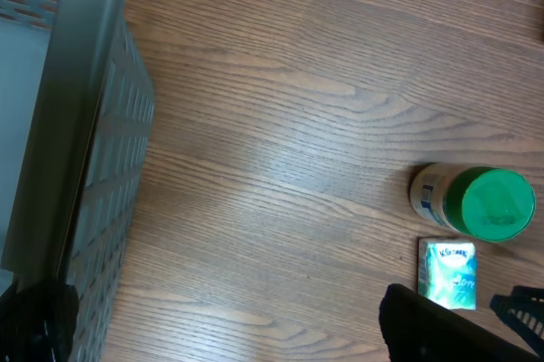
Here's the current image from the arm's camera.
the grey plastic basket seen at (27, 97) or the bottle seen at (476, 199) closer to end-of-arm tool - The bottle.
